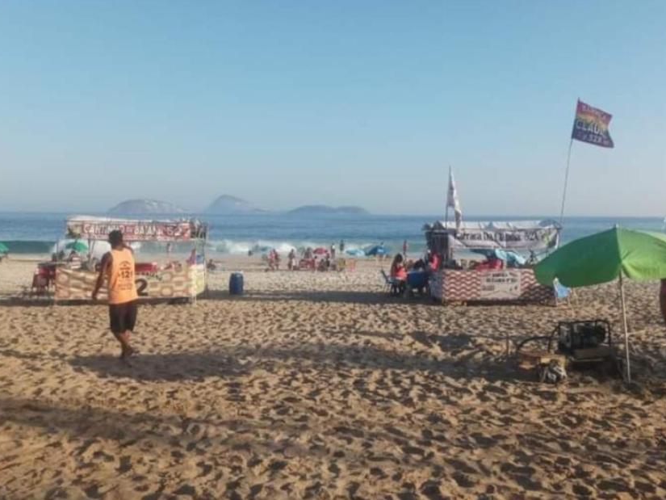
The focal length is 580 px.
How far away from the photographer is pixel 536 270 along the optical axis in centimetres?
733

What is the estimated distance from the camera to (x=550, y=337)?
7.88 metres

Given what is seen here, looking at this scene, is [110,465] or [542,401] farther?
[542,401]

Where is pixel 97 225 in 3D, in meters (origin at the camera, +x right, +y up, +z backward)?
(-6.26, 0.64, -15.11)

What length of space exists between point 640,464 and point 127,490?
387 cm

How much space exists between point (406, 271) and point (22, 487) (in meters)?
13.3

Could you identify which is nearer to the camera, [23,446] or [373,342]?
[23,446]

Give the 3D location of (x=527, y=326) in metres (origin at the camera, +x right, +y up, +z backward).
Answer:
(3.67, -1.45, -11.05)

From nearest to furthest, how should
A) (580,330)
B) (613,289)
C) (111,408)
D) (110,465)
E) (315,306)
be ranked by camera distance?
(110,465) → (111,408) → (580,330) → (315,306) → (613,289)

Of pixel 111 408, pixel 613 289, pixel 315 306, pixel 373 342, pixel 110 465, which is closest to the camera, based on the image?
pixel 110 465

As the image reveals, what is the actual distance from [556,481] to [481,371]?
3297 millimetres

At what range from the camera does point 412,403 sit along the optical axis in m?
6.17

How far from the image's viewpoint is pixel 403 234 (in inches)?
3131

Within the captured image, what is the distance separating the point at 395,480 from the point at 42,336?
24.8 feet

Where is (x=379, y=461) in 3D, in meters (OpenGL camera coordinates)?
(0.36, -1.68, -4.59)

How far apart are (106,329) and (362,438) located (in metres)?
6.76

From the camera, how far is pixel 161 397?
6222 mm

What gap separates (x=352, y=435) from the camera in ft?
16.9

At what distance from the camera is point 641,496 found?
13.3ft

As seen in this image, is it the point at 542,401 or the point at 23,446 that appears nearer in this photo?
the point at 23,446

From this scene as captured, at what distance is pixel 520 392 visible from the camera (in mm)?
6572

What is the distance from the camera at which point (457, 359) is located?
8280 mm

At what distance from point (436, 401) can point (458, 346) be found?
119 inches
